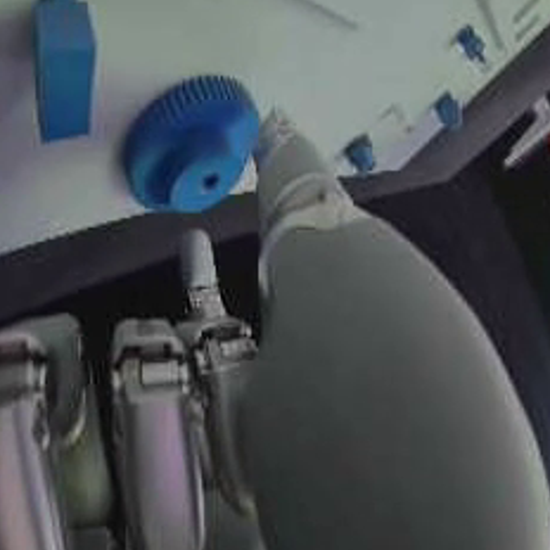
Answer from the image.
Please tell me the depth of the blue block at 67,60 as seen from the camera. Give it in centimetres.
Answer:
Roughly 5.0 cm
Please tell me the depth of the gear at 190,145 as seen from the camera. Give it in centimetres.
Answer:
Roughly 11.5 cm
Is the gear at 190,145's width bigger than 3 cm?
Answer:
Yes
